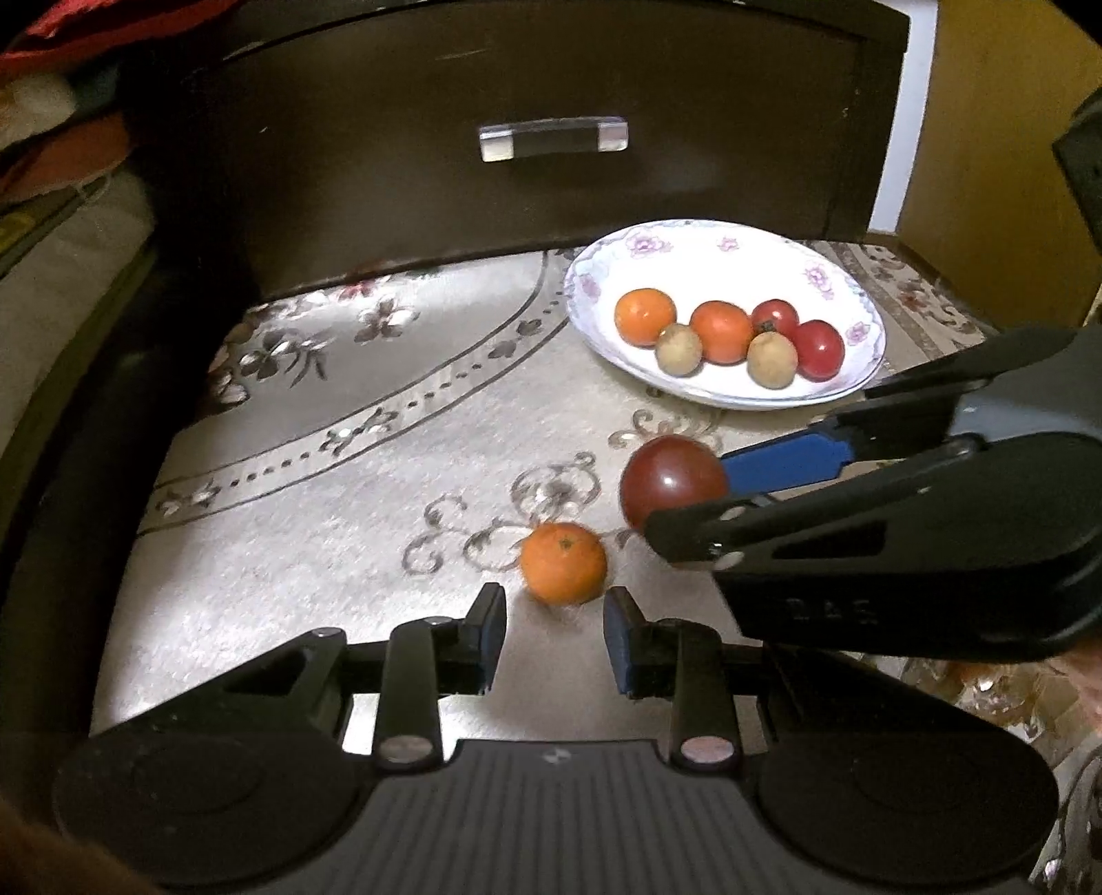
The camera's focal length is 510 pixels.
| the small orange width, estimated | 1.2 inches |
| distance from camera to the small orange | 6.8 inches |
